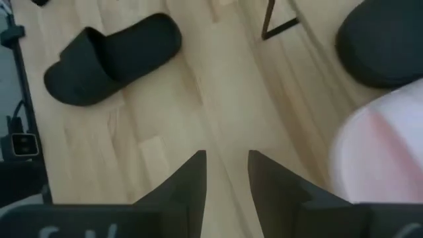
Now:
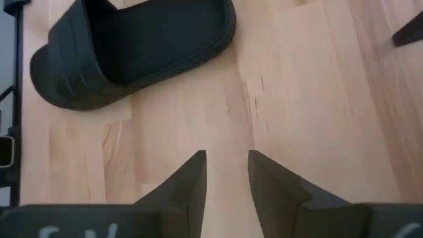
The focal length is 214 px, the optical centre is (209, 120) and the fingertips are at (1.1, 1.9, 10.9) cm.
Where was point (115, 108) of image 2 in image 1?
[111, 99]
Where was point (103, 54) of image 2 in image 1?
[103, 64]
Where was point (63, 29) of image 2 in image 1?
[73, 49]
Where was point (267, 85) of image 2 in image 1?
[205, 70]
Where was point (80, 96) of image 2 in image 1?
[91, 93]
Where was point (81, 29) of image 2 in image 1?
[88, 49]
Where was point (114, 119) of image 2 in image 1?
[112, 107]
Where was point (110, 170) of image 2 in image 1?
[116, 141]
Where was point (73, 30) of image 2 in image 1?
[81, 49]
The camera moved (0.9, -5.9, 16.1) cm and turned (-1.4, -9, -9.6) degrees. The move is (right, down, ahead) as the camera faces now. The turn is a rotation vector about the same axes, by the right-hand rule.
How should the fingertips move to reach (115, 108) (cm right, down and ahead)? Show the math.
Same point in image 1: (111, 99)
Lens distortion: small
Without the rotation = (111, 99) rotated by (1.4, 9, 9.6) degrees = (154, 82)
Shift in x = 154 - 115 = 39 px
Pixels from centre = 154 - 209 = -55 px
Depth = (focal length · move right - pixels from centre · move ahead) / shift = (214 · 0.9 - (-55) · 16.1) / 39 = (192.6 - (-885.5)) / 39 = 1078.1 / 39 = 27.6 cm
Right of the camera = (x - centre x) · depth / focal length = (115 - 209) · 27.6 / 214 = -12.1 cm
Down from the camera = (y - centre y) · depth / focal length = (108 - 120) · 27.6 / 214 = -1.5 cm
From the fingertips = (right, down, depth) - fingertips = (-12.1, -1.5, 27.6) - (1.1, 1.9, 10.9) = (-13.2, -3.4, 16.7) cm
Would the fingertips close on that exact spot? no
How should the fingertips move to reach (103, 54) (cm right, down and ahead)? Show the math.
Same point in image 1: (103, 64)
Lens distortion: small
Without the rotation = (103, 64) rotated by (1.4, 9, 9.6) degrees = (152, 48)
Shift in x = 152 - 103 = 49 px
Pixels from centre = 152 - 209 = -57 px
Depth = (focal length · move right - pixels from centre · move ahead) / shift = (214 · 0.9 - (-57) · 16.1) / 49 = (192.6 - (-917.7)) / 49 = 1110.3 / 49 = 22.7 cm
Right of the camera = (x - centre x) · depth / focal length = (103 - 209) · 22.7 / 214 = -11.2 cm
Down from the camera = (y - centre y) · depth / focal length = (54 - 120) · 22.7 / 214 = -7.0 cm
From the fingertips = (right, down, depth) - fingertips = (-11.2, -7.0, 22.7) - (1.1, 1.9, 10.9) = (-12.3, -8.9, 11.8) cm
Would the fingertips close on that exact spot? no
